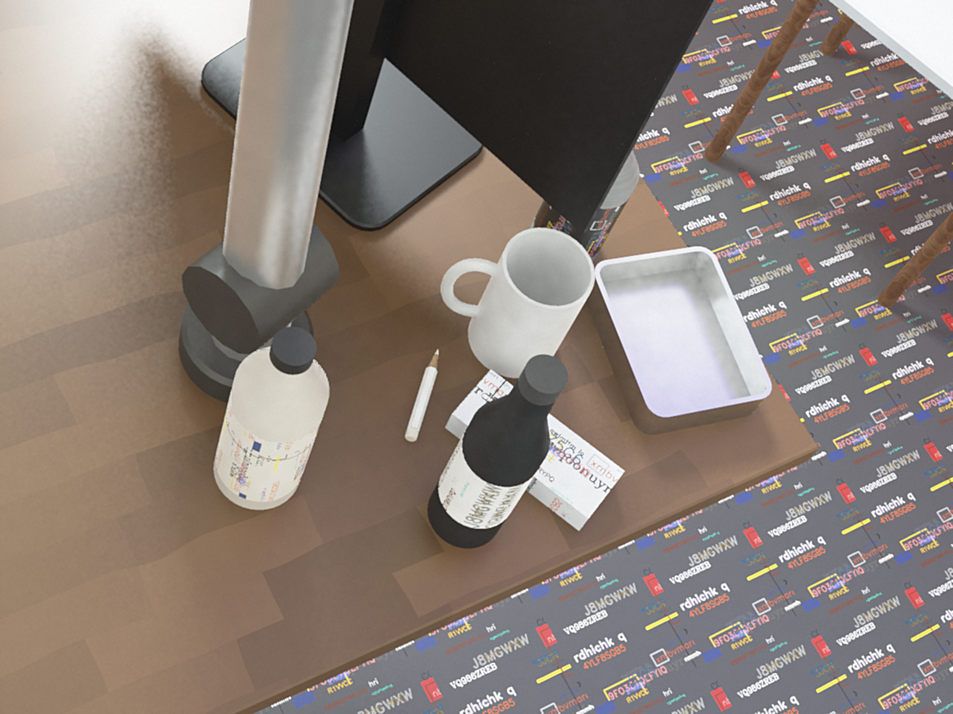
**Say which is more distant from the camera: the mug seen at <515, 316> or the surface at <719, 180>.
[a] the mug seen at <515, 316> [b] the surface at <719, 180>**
b

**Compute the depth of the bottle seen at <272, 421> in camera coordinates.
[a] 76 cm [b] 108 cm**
b

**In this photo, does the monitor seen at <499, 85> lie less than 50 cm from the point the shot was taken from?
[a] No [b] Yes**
a

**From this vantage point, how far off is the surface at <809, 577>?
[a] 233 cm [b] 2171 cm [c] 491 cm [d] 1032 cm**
a

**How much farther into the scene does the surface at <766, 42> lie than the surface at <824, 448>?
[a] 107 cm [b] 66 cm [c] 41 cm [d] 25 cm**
c

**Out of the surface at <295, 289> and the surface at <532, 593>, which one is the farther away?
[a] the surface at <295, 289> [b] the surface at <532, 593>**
b

